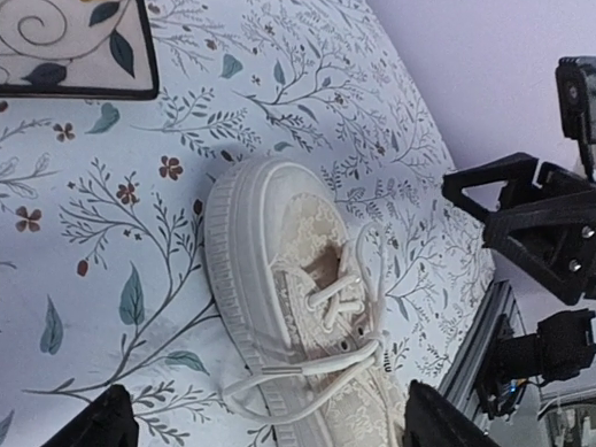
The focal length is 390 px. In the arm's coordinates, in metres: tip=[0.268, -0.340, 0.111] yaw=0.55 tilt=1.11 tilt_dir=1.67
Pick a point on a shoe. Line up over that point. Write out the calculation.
Shoe: at (299, 300)
Going straight down, the gripper lands at: (123, 397)
Offset right in the image: about 0.069 m
Offset up in the image: about 0.054 m
Image right, in the arm's axes = (cos(yaw), sin(yaw)) = (cos(0.55), sin(0.55)) = (0.853, 0.523)
Image up, in the arm's axes = (-sin(yaw), cos(yaw)) = (-0.523, 0.853)
Move = offset right * image right + offset up * image up = 0.069 * (0.853, 0.523) + 0.054 * (-0.523, 0.853) = (0.031, 0.082) m
New position = tip + move = (0.268, -0.340) + (0.031, 0.082) = (0.299, -0.258) m
Distance to move = sqrt(0.031^2 + 0.082^2) = 0.088 m
Lined up already (within 0.02 m)? 0.088 >= 0.02, so no
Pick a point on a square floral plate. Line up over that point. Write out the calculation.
Square floral plate: at (10, 16)
Going straight down, the gripper lands at: (123, 397)
Offset right in the image: about -0.119 m
Offset up in the image: about 0.183 m
Image right, in the arm's axes = (cos(yaw), sin(yaw)) = (cos(0.55), sin(0.55)) = (0.853, 0.523)
Image up, in the arm's axes = (-sin(yaw), cos(yaw)) = (-0.523, 0.853)
Move = offset right * image right + offset up * image up = -0.119 * (0.853, 0.523) + 0.183 * (-0.523, 0.853) = (-0.197, 0.094) m
New position = tip + move = (0.268, -0.340) + (-0.197, 0.094) = (0.071, -0.246) m
Distance to move = sqrt((-0.197)^2 + 0.094^2) = 0.218 m
Lined up already (within 0.02 m)? 0.218 >= 0.02, so no
